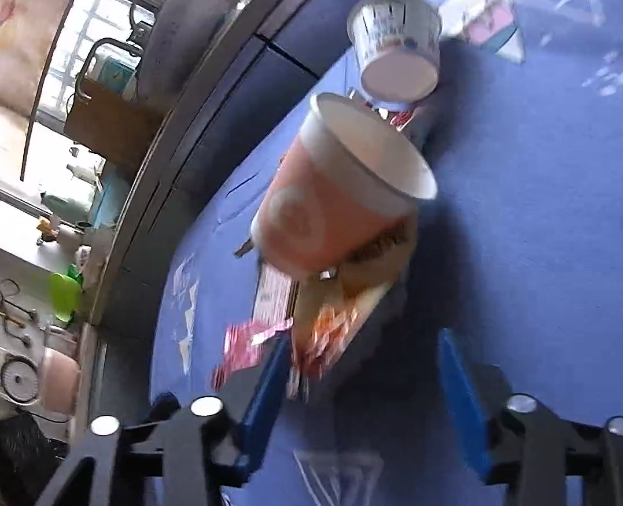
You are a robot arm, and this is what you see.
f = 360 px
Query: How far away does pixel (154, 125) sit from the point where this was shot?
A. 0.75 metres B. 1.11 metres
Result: B. 1.11 metres
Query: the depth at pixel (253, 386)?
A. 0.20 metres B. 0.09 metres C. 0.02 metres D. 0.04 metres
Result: B. 0.09 metres
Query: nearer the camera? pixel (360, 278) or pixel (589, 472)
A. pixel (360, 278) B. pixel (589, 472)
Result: B. pixel (589, 472)
